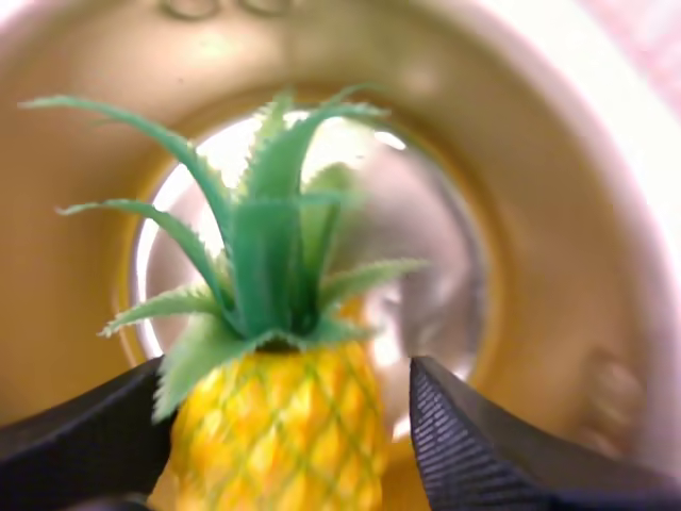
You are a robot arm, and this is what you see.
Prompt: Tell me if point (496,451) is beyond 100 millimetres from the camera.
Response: No

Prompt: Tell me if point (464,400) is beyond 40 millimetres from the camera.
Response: Yes

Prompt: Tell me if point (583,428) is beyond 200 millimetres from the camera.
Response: No

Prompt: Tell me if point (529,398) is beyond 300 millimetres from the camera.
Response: No

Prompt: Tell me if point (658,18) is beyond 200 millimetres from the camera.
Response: No

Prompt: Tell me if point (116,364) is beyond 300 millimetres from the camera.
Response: No

